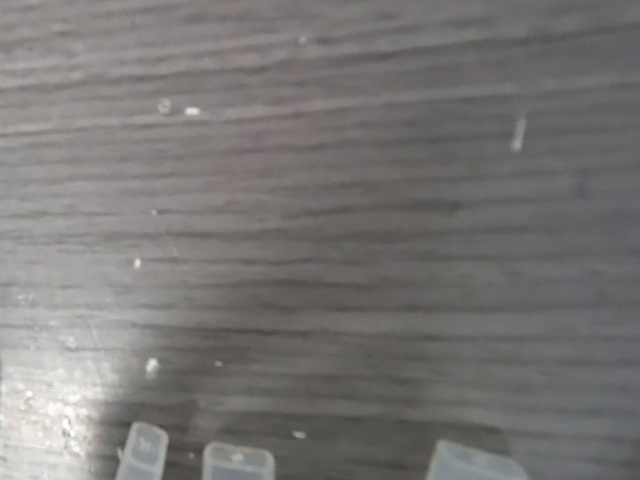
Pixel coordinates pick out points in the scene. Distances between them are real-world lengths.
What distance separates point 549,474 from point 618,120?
0.048 metres

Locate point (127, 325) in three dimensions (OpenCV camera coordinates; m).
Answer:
(-0.033, 0.014, 0.093)

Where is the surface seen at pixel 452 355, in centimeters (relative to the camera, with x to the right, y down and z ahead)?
(1.7, 1.6, 9.5)

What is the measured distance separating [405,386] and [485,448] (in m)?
0.014

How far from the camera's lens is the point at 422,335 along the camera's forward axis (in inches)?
3.69

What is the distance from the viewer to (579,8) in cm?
8.4

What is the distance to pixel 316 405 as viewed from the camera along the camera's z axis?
9.7cm

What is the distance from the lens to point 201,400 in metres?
0.097

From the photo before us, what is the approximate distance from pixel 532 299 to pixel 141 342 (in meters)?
0.058

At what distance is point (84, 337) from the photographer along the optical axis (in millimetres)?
93

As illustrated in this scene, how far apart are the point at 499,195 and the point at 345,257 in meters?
0.021

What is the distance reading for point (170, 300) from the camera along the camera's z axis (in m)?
0.092

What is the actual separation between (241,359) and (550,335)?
0.043 metres

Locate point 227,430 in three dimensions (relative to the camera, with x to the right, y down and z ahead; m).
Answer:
(-0.016, 0.031, 0.098)

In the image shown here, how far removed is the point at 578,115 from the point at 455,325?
0.098ft

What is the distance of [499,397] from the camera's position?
0.096m

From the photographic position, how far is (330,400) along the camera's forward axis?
0.097 m

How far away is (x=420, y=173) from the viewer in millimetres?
88
